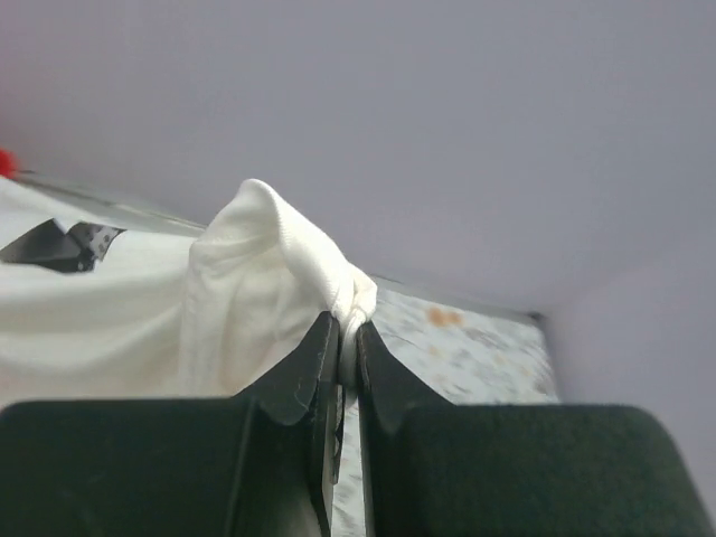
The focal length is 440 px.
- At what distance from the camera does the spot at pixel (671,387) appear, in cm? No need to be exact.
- It's about 65 cm away.
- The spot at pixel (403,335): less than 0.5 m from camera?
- no
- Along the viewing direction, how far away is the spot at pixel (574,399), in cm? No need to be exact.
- About 79 cm.
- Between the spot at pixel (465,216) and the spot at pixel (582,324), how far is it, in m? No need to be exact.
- Around 0.37 m, point to point.
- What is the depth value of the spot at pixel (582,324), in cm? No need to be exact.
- That's 82 cm.
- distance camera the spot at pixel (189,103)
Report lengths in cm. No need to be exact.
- Maybe 48 cm.
